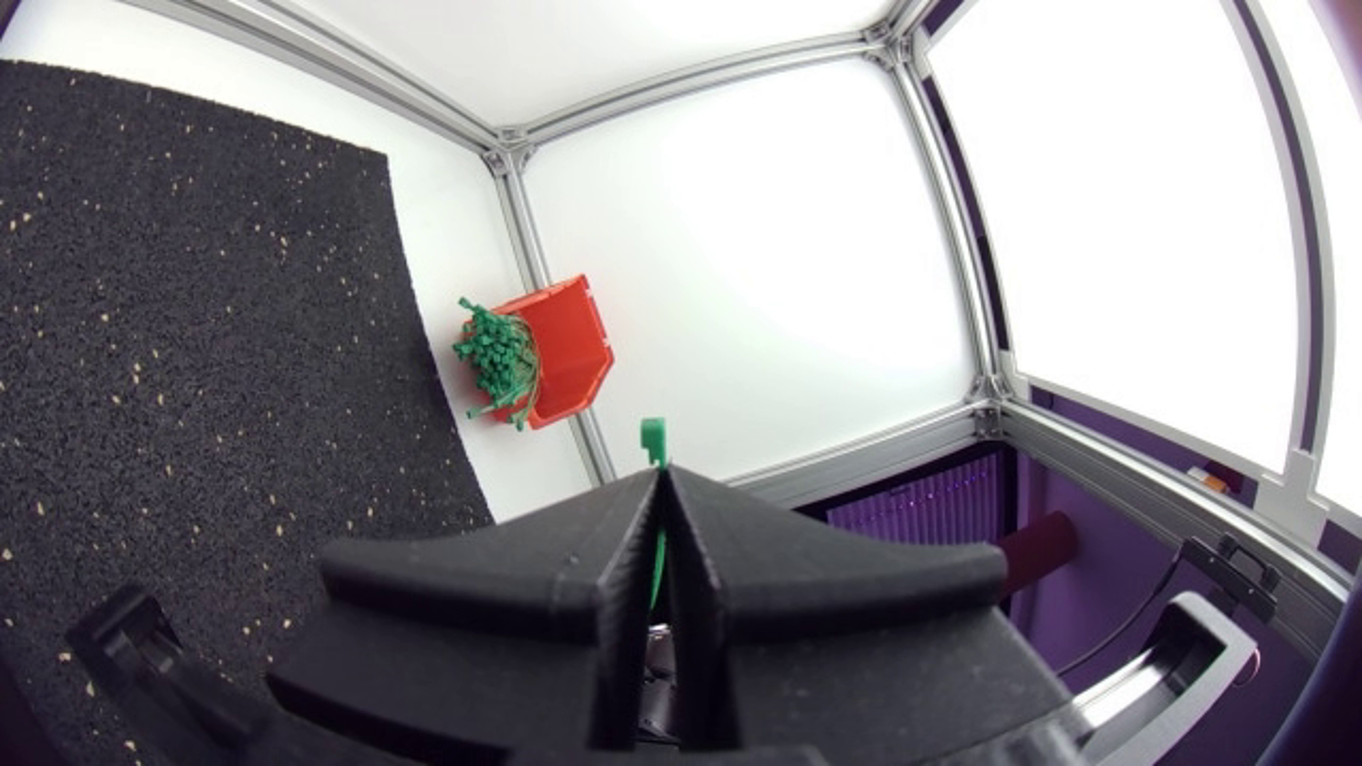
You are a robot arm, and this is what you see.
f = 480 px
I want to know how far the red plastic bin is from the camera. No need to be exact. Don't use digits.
Seven hundred three millimetres

